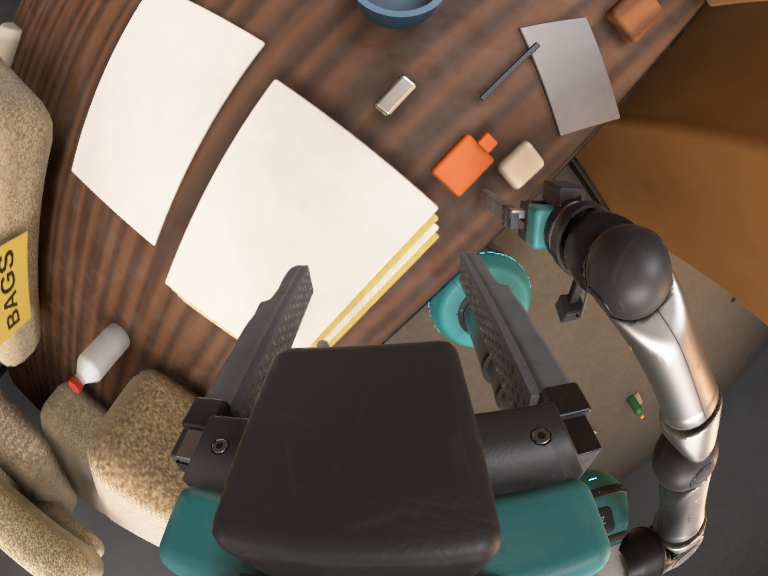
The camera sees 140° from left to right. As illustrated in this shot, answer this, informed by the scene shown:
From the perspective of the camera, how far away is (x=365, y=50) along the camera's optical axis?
1.010 feet

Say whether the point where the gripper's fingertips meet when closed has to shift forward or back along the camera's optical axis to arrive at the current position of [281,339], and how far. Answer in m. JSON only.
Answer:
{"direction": "back", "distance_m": 0.051}

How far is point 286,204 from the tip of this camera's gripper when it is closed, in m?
0.258

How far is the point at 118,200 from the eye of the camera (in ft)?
1.248

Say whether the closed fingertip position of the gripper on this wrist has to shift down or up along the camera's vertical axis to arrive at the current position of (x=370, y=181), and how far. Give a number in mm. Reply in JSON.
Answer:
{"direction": "up", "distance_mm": 119}

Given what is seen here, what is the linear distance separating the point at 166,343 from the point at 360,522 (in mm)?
678

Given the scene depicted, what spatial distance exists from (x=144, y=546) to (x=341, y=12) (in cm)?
300.9

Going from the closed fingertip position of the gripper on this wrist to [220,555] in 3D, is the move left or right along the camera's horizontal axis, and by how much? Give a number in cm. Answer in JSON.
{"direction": "left", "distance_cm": 2.8}

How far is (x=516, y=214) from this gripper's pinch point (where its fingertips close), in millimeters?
184

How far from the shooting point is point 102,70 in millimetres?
275

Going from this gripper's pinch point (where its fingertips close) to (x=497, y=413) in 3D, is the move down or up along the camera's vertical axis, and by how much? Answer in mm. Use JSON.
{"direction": "down", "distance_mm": 35}

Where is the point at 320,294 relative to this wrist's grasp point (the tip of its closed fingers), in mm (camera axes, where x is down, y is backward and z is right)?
(17, -266, -89)

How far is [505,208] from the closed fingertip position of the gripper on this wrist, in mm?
187

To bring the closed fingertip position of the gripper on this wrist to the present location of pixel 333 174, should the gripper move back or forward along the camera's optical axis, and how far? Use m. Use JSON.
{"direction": "forward", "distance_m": 0.188}

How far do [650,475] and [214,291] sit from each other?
4655 millimetres

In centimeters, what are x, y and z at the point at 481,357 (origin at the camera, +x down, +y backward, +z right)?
(18.1, -78.0, 25.4)

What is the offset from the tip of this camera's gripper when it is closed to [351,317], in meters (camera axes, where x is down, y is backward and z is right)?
(0.053, -0.304, -0.050)

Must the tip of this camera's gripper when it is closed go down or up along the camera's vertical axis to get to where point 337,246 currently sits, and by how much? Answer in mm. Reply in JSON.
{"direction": "up", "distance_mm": 46}

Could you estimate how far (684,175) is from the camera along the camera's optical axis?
1.561 feet

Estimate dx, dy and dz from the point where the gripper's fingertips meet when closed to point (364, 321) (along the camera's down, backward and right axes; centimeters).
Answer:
(6.1, -32.6, -3.1)
